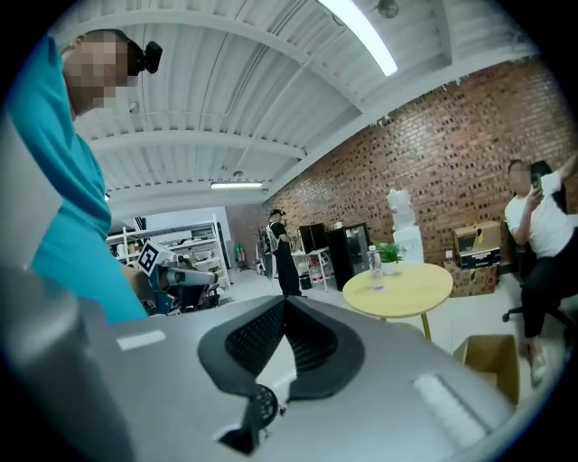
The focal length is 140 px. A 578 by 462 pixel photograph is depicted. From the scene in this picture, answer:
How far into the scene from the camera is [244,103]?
1981mm

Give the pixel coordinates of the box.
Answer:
[492, 362]

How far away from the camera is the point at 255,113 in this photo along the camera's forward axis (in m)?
2.27

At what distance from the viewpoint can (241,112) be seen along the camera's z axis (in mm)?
2169

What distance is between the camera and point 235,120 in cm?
232.1

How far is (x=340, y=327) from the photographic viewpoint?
0.06 meters

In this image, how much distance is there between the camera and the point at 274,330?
8.4cm

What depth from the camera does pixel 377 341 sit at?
0.141 ft

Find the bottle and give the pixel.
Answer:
(373, 264)
